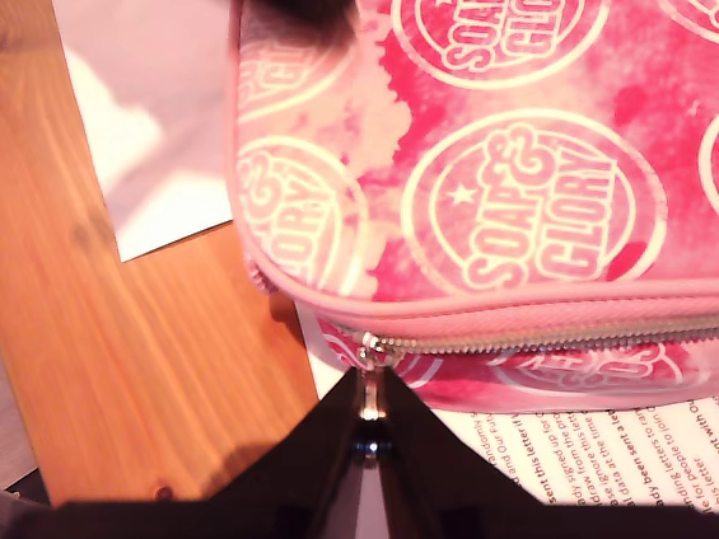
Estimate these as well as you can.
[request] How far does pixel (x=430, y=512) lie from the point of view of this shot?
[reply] 7.6 centimeters.
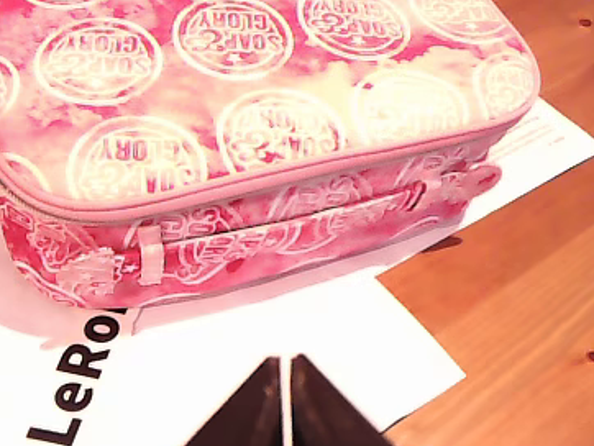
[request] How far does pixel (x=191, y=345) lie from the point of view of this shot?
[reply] 34.8 centimeters.
